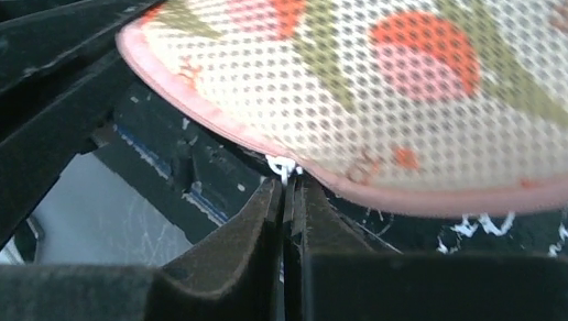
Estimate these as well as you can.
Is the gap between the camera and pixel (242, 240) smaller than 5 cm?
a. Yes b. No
b.

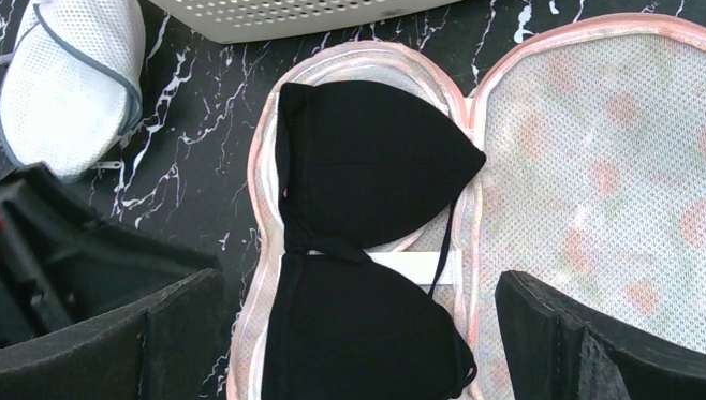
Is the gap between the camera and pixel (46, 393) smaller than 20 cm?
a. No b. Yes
b.

